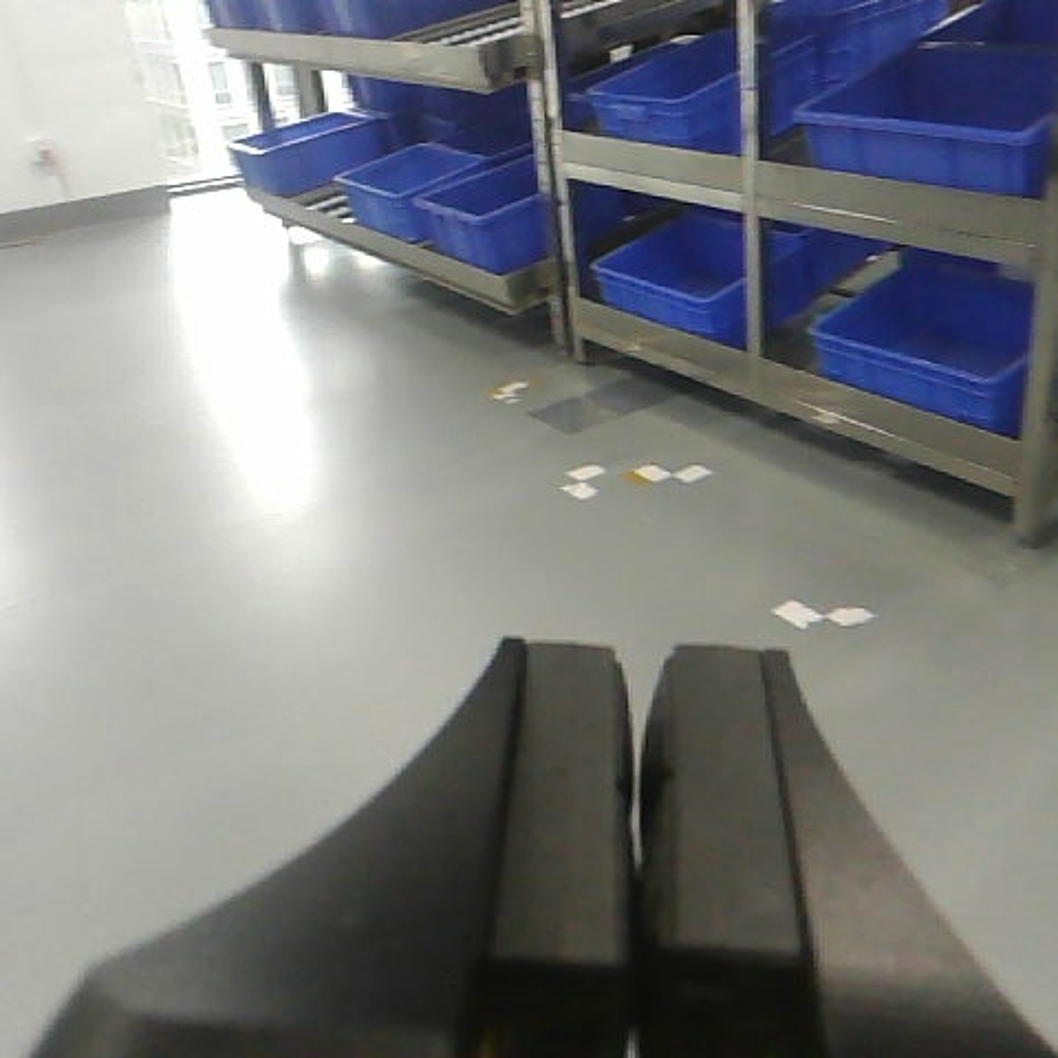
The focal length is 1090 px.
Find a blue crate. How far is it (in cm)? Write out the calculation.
Pixel: (289, 159)
Endpoints: (244, 174), (387, 131)
Apparent span = √((387 - 244)² + (174 - 131)²) = 149 px
Actual span ≈ 50.9 cm
Depth = focal length × actual span / apparent span = 1090 × 50.9 / 149 = 372.4 cm
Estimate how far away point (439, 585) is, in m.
1.82
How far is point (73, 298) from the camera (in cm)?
342.7
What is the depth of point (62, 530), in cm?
207.4
